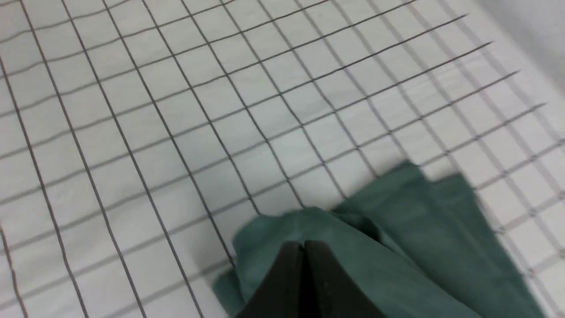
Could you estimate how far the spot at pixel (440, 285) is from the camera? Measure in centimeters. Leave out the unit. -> 39.0
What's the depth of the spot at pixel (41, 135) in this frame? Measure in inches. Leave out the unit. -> 16.7
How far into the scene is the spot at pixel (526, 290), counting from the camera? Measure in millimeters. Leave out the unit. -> 402
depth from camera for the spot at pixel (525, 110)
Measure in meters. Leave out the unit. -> 0.515
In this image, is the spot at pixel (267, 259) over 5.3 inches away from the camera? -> Yes
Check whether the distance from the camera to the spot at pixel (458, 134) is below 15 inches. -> No
